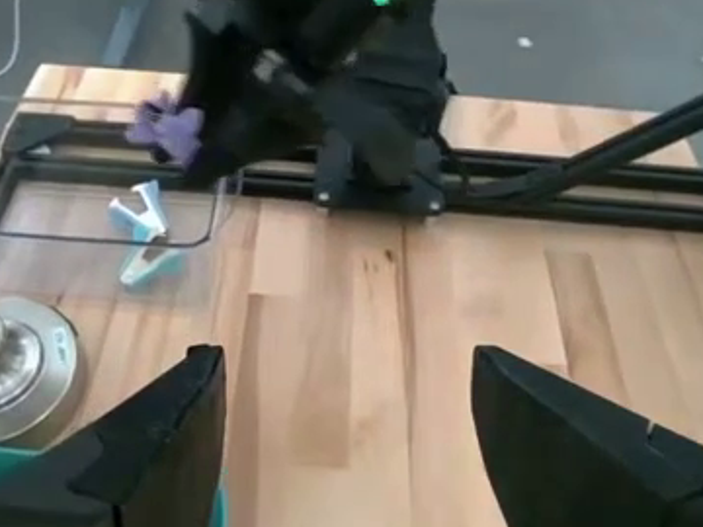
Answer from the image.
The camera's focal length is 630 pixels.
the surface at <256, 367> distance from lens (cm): 51.7
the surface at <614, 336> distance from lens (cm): 57.8
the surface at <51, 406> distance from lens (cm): 44.2
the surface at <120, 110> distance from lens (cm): 68.8
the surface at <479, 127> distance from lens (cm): 72.9
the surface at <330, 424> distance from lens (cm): 49.5
